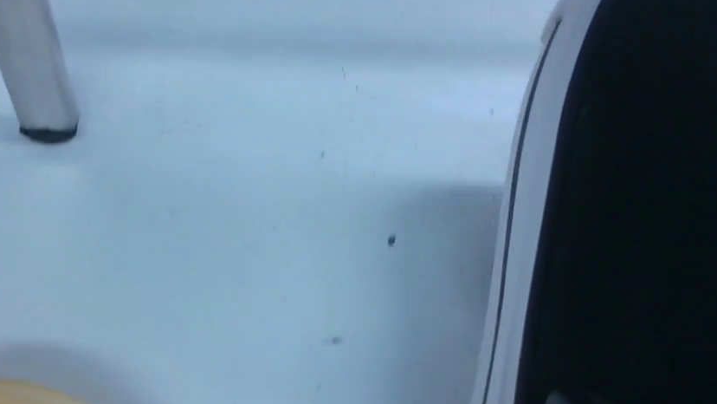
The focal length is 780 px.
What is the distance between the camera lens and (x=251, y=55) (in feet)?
1.139

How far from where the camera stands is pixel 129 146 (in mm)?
314

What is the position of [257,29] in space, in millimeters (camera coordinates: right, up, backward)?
(-45, 77, -354)

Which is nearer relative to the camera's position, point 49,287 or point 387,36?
point 49,287

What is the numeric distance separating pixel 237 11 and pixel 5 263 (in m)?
0.152

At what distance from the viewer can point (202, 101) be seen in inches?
13.03

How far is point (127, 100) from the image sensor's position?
32.4 cm

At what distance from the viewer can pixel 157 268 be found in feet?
0.960

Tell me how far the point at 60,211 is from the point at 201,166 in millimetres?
58

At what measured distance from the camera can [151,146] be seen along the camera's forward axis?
0.316 metres

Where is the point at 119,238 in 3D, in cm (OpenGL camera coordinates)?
(-9.2, -1.4, -29.5)

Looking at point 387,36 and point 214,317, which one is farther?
point 387,36

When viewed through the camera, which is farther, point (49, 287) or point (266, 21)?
point (266, 21)

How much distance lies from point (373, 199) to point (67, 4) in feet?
0.523

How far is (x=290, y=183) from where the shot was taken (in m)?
0.321

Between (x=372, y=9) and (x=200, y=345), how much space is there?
0.180 meters

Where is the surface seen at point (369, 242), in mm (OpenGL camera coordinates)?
(4, -16, -316)

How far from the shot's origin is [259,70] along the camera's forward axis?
344 millimetres

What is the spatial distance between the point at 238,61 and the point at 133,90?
0.048m

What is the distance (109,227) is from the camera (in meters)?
0.296

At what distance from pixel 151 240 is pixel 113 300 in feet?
0.092
